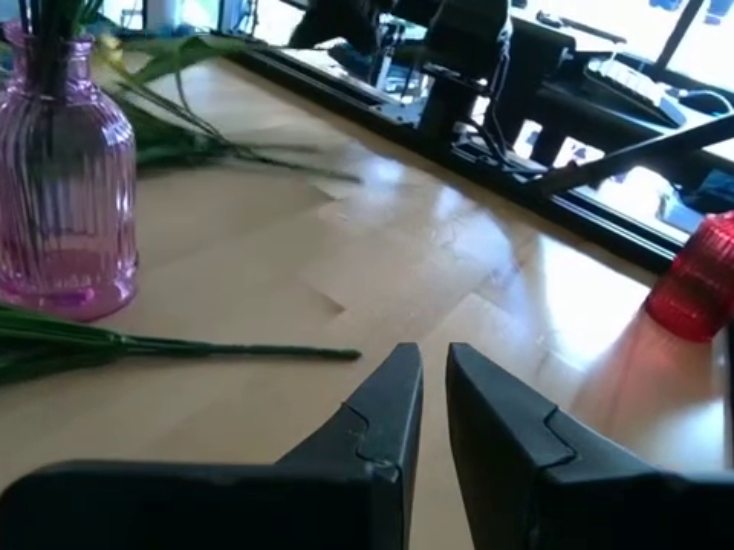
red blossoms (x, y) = Not visible
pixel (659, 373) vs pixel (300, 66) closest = Pixel (659, 373)
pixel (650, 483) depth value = 4cm
